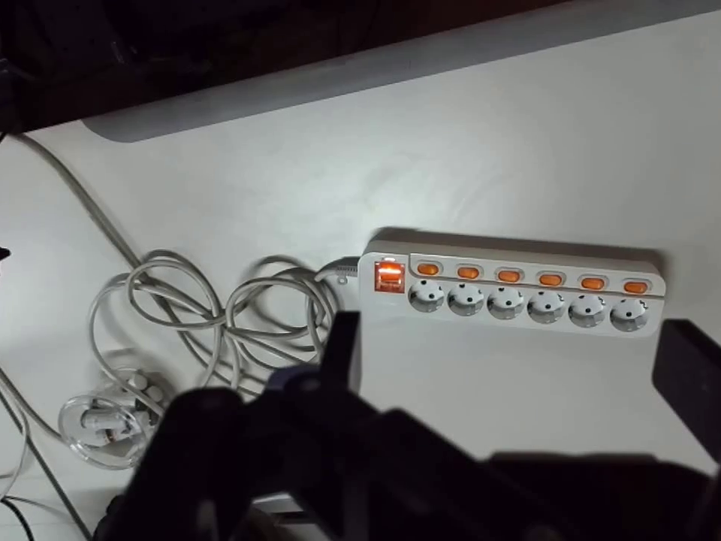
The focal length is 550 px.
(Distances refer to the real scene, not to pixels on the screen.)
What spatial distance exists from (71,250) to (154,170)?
0.162m

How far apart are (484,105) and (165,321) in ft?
1.503

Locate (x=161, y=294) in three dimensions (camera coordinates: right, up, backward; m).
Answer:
(-0.239, -0.030, -0.693)

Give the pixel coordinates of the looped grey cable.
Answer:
(227,318)

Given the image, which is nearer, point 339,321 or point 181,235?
point 339,321

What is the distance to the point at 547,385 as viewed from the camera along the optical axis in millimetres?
645

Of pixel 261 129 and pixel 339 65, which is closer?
pixel 339 65

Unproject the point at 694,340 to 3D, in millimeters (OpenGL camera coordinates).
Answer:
(86, -18, -134)

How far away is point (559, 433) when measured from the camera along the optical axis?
671 millimetres

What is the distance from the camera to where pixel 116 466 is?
0.769m

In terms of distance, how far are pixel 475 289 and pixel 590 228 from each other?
13.5cm

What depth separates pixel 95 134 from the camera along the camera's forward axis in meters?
0.627

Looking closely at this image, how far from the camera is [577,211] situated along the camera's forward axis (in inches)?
21.56

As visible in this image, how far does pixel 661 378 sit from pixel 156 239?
61.4 centimetres

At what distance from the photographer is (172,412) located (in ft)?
0.355

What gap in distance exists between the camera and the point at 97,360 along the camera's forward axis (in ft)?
2.447

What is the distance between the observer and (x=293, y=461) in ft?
0.384

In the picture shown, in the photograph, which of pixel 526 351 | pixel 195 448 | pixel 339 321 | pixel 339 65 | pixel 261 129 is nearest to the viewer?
pixel 195 448
